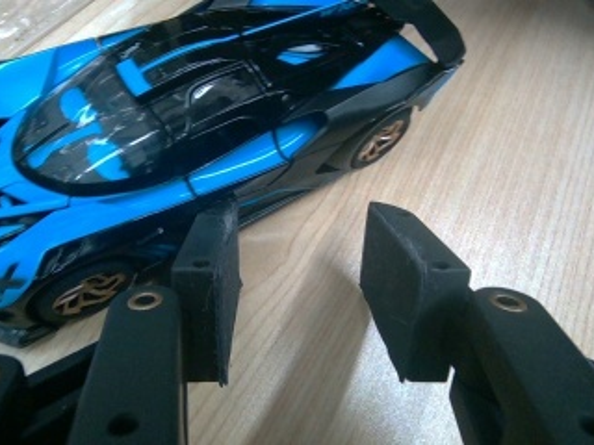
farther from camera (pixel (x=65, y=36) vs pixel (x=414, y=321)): Pixel (x=65, y=36).
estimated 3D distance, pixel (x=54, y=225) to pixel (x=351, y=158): 80mm.
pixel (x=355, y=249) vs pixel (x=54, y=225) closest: Pixel (x=54, y=225).
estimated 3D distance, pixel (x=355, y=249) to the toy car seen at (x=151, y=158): 62mm.
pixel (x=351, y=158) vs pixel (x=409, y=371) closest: Pixel (x=409, y=371).
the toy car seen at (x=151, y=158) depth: 89mm.
